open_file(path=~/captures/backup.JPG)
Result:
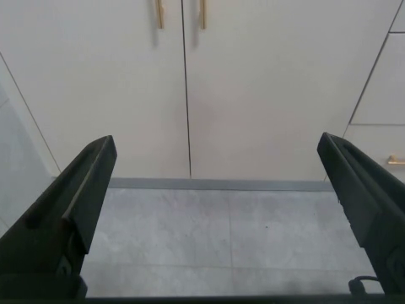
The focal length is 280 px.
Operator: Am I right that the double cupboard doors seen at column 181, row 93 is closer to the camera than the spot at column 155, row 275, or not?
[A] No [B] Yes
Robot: [B]
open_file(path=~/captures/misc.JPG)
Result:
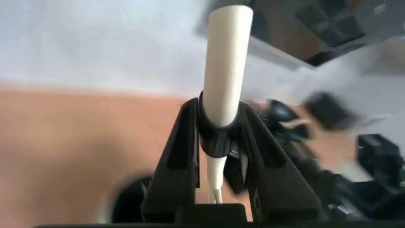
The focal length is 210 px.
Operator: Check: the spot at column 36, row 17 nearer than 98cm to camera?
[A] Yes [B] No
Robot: [A]
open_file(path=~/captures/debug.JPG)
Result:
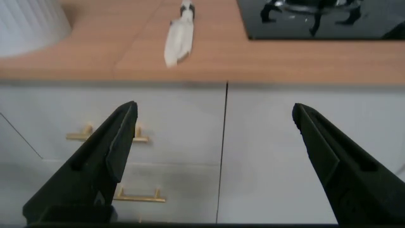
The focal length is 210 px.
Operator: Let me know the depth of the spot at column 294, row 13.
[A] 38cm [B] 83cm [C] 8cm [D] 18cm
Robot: [A]
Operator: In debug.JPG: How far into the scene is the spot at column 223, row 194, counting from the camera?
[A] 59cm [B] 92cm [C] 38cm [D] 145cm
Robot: [A]
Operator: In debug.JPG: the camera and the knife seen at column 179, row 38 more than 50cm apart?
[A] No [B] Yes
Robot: [A]
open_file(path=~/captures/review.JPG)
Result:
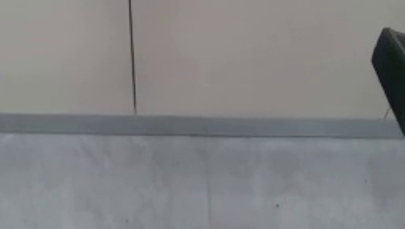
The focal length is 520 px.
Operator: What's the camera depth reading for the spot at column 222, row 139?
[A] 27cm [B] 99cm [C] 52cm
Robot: [B]
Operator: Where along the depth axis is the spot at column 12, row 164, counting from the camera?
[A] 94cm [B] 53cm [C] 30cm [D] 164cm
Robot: [A]
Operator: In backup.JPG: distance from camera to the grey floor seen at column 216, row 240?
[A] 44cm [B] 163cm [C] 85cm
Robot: [C]
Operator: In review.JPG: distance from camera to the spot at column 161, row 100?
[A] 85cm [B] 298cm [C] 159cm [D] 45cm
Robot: [A]
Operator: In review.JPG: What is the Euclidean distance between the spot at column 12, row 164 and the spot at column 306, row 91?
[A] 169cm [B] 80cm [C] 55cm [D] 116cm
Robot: [C]
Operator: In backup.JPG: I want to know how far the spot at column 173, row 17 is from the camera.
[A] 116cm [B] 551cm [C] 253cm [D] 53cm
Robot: [D]
